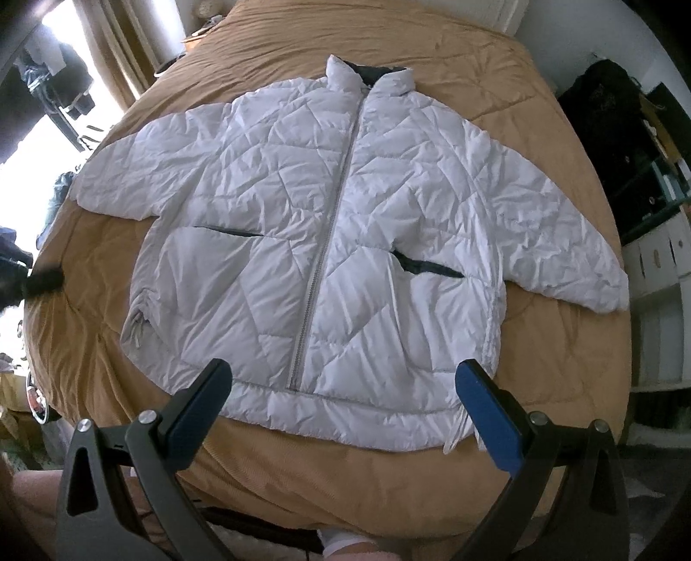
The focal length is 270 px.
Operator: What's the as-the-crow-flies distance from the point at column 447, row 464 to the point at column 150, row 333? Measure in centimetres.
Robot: 44.7 cm.
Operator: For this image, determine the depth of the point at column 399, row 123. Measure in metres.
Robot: 0.408 m.
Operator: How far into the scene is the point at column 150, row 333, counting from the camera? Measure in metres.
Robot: 0.283 m.
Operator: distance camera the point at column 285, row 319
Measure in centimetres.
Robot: 30.6 cm.
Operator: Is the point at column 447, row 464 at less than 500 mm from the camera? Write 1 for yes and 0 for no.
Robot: 1
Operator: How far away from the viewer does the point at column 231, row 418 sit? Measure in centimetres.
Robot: 27.4 cm.
